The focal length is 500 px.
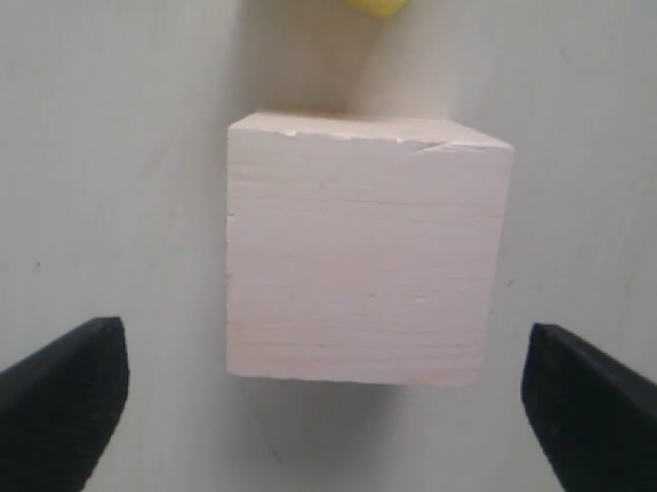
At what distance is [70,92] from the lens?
0.708 feet

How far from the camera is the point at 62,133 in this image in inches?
8.69

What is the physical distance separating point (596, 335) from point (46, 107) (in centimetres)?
27.0

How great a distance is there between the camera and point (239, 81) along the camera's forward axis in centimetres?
21.3

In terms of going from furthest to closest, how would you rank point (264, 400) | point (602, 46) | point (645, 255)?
point (264, 400), point (645, 255), point (602, 46)

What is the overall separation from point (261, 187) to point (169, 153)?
0.095 meters

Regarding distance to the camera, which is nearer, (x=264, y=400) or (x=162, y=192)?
(x=162, y=192)

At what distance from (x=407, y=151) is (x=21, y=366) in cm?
10.2

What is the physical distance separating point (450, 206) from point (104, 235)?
16.4 centimetres

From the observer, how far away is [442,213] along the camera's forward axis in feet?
0.477

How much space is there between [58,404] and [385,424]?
19.8 cm

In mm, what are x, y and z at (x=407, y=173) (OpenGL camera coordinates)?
(23, 14, -142)

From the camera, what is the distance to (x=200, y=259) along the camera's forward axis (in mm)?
236

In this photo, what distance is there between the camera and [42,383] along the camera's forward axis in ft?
0.286

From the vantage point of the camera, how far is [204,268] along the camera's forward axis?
23.7 cm

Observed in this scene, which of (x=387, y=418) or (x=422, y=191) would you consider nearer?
(x=422, y=191)

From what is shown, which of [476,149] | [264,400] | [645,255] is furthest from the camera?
[264,400]

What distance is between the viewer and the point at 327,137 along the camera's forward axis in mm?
140

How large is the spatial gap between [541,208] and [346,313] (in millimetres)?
119

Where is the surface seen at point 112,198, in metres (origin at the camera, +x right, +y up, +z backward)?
(-0.096, 0.011, -0.228)

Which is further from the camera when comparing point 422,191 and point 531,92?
point 531,92

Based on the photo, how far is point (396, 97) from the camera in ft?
0.701

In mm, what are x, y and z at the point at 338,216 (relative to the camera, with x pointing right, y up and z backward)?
(3, 2, -146)
